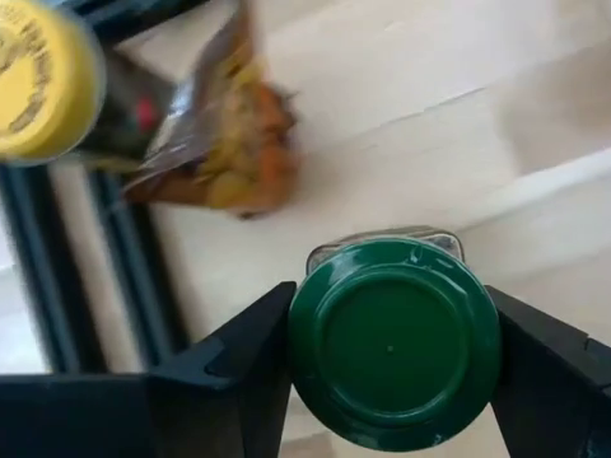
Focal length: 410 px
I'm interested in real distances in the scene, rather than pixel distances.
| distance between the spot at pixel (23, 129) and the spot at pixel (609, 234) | 23 cm |
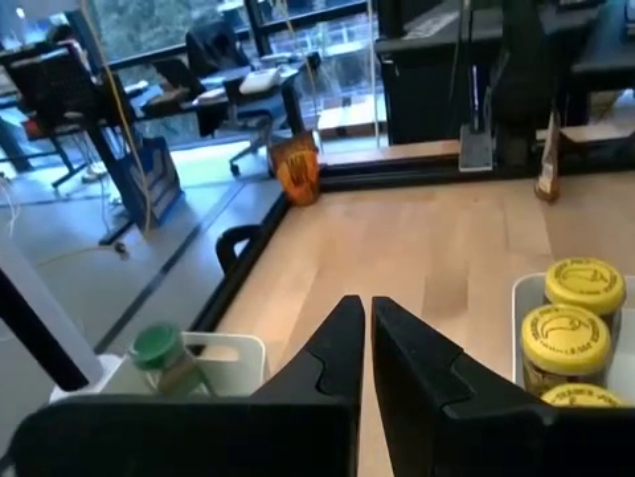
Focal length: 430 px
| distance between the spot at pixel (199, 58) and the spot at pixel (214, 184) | 88 cm |
